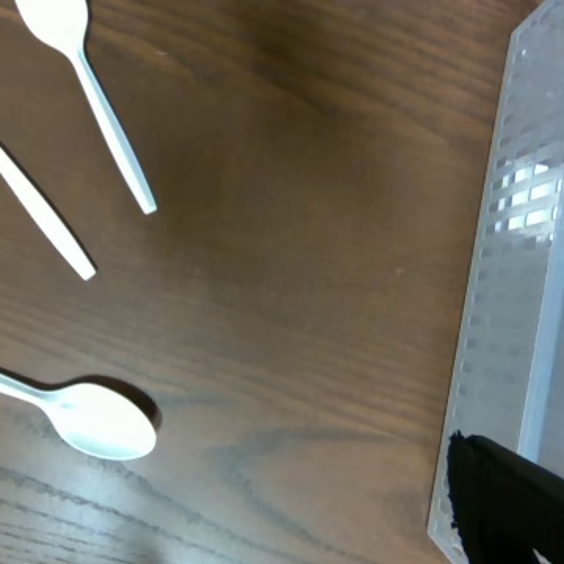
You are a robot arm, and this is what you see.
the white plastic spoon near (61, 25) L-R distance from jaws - 8.4 cm to the left.
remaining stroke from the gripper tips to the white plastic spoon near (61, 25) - 25.9 cm.
